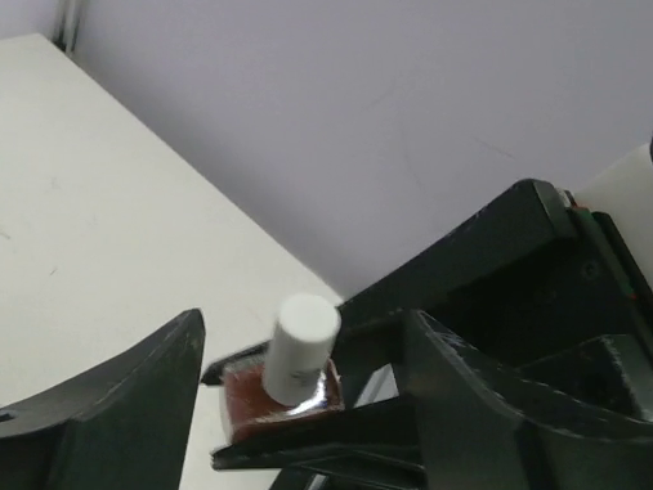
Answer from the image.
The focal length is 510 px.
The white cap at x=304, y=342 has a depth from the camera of 12 centimeters.
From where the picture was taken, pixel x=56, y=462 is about 6 centimeters away.
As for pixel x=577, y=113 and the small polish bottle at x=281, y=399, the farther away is pixel x=577, y=113.
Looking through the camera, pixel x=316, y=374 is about 14 centimeters away.
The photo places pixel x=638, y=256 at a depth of 14 centimeters.
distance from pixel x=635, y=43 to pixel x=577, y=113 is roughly 8 centimeters
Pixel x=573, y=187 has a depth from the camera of 60 centimeters.
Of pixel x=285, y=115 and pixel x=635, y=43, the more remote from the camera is pixel x=285, y=115.
